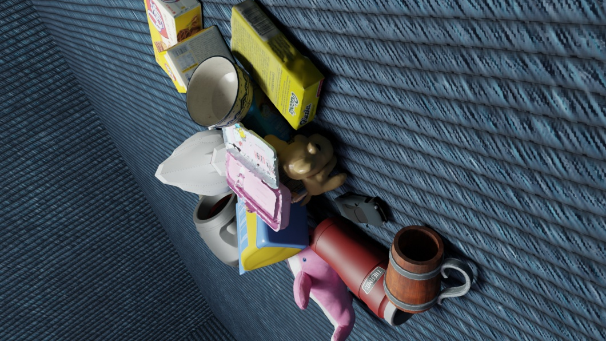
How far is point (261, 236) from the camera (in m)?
0.955
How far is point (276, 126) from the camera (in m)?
0.872
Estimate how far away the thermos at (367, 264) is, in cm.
88.9
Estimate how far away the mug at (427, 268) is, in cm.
73.2
